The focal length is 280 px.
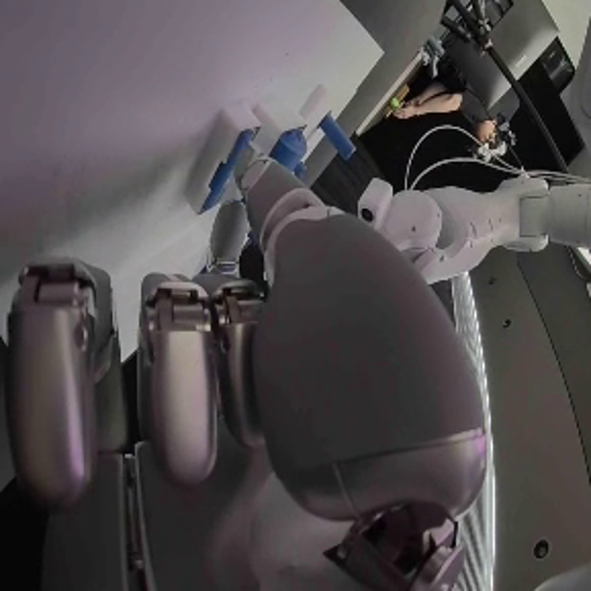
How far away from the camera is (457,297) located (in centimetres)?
197.9

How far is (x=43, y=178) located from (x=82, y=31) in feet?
0.12

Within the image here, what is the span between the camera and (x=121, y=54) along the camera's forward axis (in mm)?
50

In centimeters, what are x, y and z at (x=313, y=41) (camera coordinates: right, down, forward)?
(1.3, -11.7, 13.1)

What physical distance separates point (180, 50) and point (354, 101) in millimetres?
380

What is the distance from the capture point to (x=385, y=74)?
1.360 ft

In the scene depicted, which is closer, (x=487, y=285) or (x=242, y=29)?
(x=242, y=29)

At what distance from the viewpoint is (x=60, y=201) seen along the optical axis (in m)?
0.07

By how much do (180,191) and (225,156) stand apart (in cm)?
3.6

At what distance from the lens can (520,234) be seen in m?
0.46

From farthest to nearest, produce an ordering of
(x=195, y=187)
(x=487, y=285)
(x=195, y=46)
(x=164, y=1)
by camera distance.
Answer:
(x=487, y=285) → (x=195, y=187) → (x=195, y=46) → (x=164, y=1)

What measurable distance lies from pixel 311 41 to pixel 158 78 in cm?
10.3

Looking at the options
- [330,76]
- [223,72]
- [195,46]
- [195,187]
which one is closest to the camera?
[195,46]

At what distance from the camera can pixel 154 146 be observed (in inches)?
3.65

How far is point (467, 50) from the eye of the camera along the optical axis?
0.98 meters

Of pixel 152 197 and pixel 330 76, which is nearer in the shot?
pixel 152 197

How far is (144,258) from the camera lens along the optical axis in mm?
162

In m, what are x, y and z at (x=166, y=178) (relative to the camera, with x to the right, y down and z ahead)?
(-0.063, -0.045, 0.119)

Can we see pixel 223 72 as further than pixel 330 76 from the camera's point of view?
No

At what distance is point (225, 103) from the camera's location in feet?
0.37

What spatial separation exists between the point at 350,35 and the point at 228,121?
4.87 inches

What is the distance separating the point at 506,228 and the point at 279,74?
53.8 cm

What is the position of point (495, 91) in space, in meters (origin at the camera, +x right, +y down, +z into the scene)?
(1.031, -0.772, 1.011)
